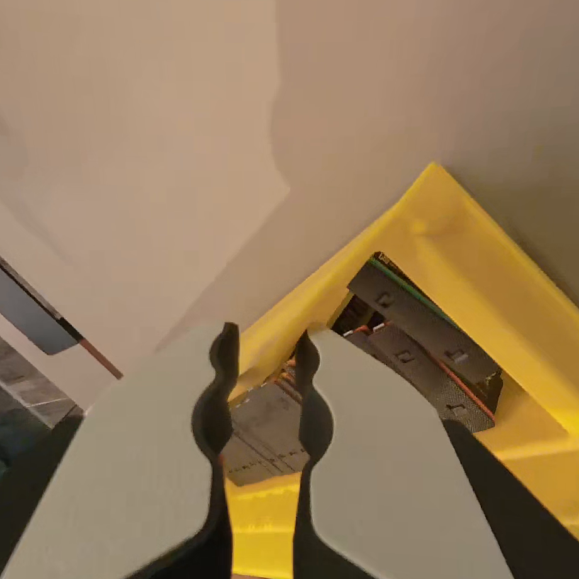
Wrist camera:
The picture puts the spot at pixel (4, 202) at a depth of 34.1 cm.
Seen from the camera, the spot at pixel (328, 383) lies at a depth of 10.2 cm.
From the spot at pixel (131, 480) to the spot at pixel (4, 202) it is 32.3 cm.
